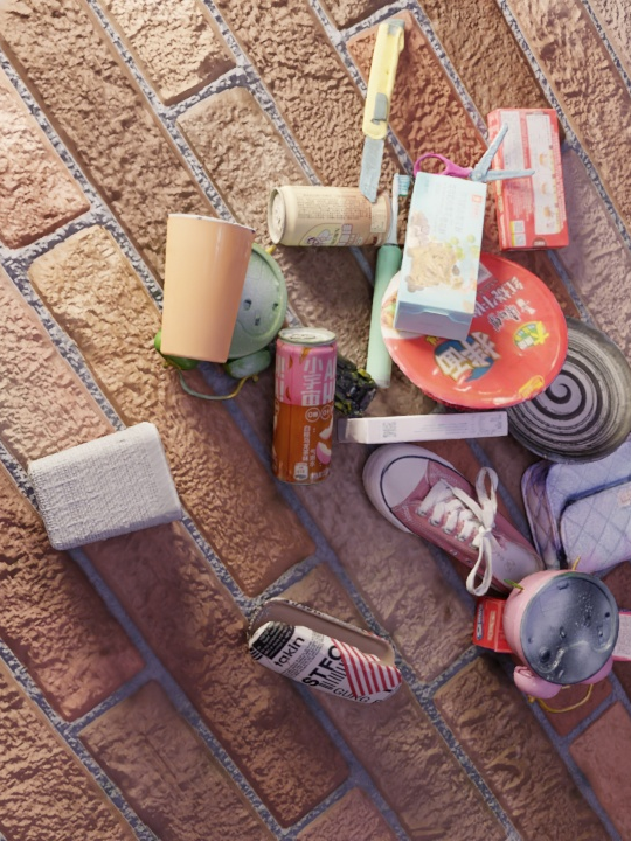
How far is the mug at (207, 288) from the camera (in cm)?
95.5
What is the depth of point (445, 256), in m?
1.05
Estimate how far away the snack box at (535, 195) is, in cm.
118.0
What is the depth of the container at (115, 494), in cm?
96.9
